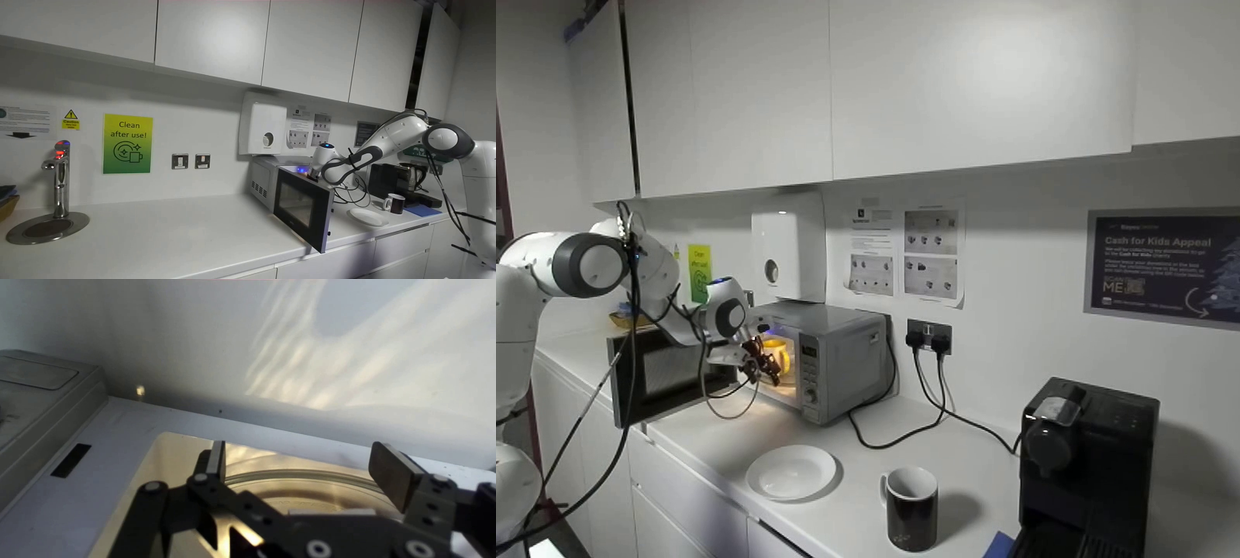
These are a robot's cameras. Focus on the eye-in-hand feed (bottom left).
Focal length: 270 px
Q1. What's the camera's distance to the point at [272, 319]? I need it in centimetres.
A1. 17.9 centimetres

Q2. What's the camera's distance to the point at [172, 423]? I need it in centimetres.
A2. 20.7 centimetres

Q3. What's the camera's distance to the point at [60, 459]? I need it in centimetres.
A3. 16.6 centimetres

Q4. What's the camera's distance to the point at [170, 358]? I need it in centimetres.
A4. 20.8 centimetres

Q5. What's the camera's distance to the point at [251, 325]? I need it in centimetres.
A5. 18.3 centimetres

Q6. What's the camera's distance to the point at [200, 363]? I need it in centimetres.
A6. 20.7 centimetres

